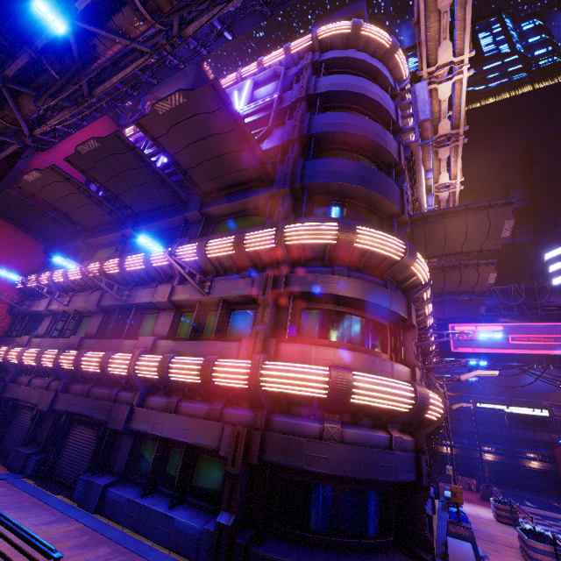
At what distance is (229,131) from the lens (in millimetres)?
10570

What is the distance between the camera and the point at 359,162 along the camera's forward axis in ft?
37.4

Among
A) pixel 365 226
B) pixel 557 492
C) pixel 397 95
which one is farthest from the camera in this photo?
pixel 557 492

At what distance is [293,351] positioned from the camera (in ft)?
26.6

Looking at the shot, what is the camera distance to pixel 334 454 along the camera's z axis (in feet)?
22.6

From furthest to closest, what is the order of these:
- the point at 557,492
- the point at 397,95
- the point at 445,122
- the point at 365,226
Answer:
the point at 557,492
the point at 445,122
the point at 397,95
the point at 365,226

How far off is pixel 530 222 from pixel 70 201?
314ft

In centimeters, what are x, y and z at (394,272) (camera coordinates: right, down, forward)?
(398, -29, 984)

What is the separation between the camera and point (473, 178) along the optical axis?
79000 mm

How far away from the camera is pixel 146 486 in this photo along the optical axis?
838cm

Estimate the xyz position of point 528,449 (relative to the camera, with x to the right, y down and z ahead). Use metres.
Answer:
(33.80, 23.03, 38.28)

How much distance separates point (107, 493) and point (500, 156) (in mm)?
96562

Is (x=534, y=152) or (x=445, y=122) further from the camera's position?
(x=534, y=152)

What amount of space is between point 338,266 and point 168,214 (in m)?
10.00

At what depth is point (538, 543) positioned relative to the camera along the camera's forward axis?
948cm

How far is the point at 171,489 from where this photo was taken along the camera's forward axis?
855 centimetres

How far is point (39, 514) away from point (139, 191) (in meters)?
12.8

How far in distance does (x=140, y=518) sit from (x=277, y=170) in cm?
1271

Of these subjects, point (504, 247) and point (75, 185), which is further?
point (504, 247)

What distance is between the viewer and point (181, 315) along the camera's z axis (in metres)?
11.8

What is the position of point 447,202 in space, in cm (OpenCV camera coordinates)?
(4614, -2143, 7750)

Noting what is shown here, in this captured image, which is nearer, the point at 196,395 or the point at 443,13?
the point at 196,395

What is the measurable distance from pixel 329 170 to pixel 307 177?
901mm
